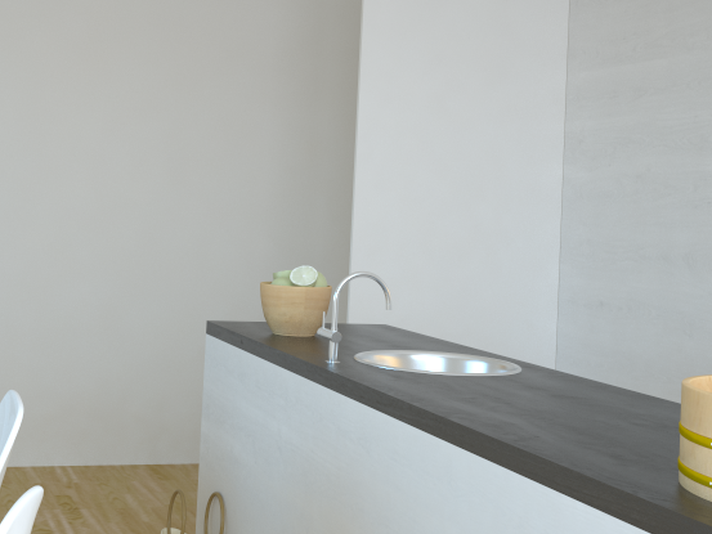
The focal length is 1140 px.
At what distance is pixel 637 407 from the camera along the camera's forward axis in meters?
2.34

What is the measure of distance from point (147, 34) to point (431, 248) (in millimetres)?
1931

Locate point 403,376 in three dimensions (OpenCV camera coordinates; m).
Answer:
(0.10, 0.24, 2.56)

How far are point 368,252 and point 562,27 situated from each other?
51.9 inches

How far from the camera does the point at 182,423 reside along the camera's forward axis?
19.1ft

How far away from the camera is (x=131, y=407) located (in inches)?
224

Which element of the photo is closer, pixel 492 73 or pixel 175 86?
pixel 492 73

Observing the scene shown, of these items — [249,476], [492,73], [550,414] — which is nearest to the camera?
[550,414]

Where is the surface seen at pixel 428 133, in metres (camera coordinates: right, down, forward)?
(0.30, -0.55, 4.74)

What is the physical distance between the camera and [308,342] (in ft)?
10.1

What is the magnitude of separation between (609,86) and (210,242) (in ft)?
7.14

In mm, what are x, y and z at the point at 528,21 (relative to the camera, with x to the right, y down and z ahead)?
(737, -1052, 4889)

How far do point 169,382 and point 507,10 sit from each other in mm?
2482

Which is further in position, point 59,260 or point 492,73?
point 59,260

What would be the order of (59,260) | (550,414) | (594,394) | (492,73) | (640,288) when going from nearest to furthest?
(550,414) < (594,394) < (640,288) < (492,73) < (59,260)

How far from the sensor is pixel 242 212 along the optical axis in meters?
5.86

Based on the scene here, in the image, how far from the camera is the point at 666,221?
4.37 metres

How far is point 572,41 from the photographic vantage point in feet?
16.2

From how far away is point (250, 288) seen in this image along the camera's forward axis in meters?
5.90

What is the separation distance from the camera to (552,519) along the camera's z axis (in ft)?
5.73

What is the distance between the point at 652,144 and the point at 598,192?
384mm

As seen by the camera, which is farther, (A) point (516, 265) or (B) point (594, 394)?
(A) point (516, 265)

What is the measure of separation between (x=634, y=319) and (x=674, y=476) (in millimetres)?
2904
